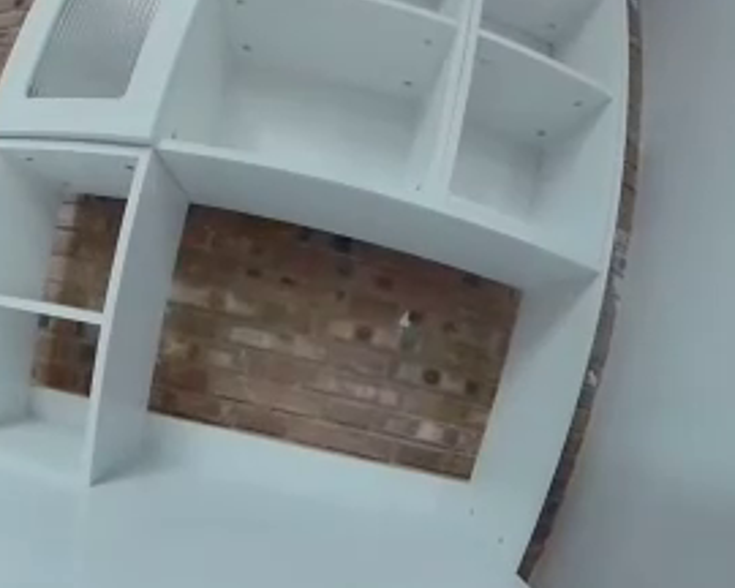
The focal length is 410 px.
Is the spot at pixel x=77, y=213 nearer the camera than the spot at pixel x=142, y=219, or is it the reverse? the spot at pixel x=142, y=219
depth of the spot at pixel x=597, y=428 924 millimetres
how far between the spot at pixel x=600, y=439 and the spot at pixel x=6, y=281 1288 millimetres
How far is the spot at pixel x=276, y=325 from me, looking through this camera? 844 millimetres
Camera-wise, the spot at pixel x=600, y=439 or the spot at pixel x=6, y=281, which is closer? the spot at pixel x=6, y=281
